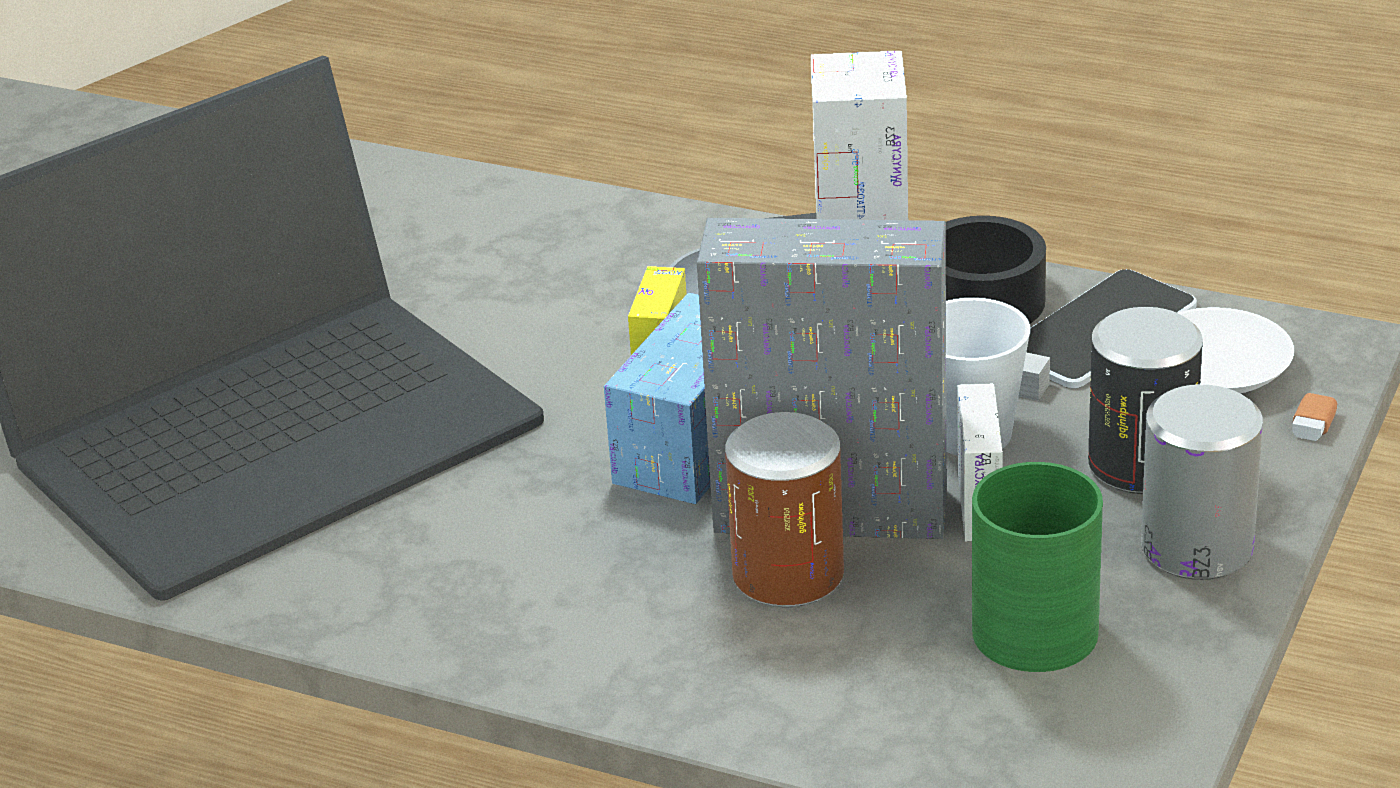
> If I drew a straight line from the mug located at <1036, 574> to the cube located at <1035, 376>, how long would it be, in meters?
0.31m
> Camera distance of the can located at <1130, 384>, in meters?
1.88m
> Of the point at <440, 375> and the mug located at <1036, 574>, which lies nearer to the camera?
the mug located at <1036, 574>
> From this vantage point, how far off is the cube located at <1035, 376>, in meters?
2.02m
